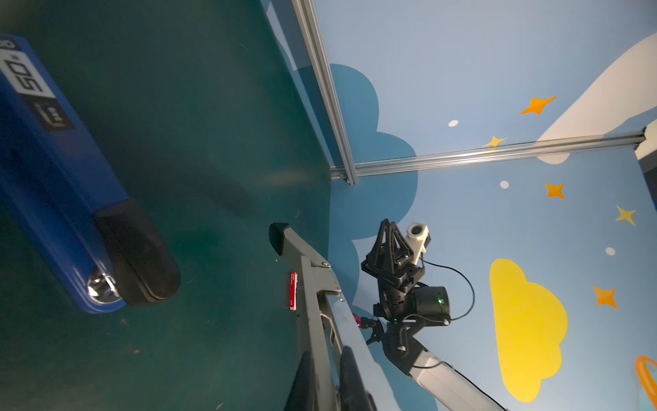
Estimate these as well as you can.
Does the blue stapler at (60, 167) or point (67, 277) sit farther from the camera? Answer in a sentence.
Of the blue stapler at (60, 167) and point (67, 277), the more remote from the camera is point (67, 277).
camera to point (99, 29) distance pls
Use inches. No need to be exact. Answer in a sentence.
The estimated depth of point (99, 29) from the camera is 7 inches.
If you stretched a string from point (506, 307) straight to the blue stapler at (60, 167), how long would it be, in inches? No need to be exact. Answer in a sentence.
The 3D distance between point (506, 307) and the blue stapler at (60, 167) comes to 36 inches.
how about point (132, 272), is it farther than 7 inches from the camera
No
